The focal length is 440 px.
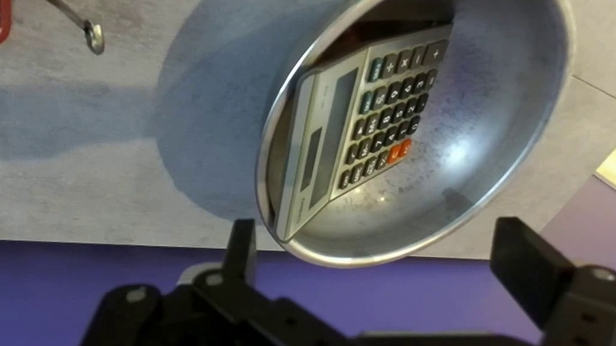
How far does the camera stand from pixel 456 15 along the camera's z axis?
0.853ft

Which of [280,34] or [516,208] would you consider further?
[516,208]

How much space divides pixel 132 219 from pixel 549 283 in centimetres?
24.6

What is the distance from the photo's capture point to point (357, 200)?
315 mm

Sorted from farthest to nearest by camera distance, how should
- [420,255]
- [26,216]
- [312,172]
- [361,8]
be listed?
[420,255]
[26,216]
[312,172]
[361,8]

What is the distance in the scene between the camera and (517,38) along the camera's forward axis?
0.265 metres

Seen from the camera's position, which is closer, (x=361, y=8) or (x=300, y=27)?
(x=361, y=8)

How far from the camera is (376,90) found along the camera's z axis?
0.784 ft

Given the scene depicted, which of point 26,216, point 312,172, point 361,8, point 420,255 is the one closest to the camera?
point 361,8

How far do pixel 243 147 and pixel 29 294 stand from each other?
0.157 meters

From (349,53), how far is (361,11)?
23mm

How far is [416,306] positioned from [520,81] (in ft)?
0.830

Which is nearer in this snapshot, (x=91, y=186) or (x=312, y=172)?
(x=312, y=172)

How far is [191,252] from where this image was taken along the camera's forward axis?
13.04 inches

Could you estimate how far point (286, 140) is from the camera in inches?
8.13

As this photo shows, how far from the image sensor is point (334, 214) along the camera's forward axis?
11.85 inches

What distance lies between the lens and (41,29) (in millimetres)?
203

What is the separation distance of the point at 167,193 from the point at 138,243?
4.6 centimetres

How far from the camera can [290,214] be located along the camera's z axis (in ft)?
0.769

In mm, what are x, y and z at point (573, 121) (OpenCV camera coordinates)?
(256, -50, 439)

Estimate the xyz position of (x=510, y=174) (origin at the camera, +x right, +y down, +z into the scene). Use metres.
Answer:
(0.136, 0.001, 0.303)

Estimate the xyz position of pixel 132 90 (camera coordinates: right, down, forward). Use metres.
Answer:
(-0.096, -0.045, 0.238)

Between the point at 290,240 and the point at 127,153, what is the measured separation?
4.32 inches
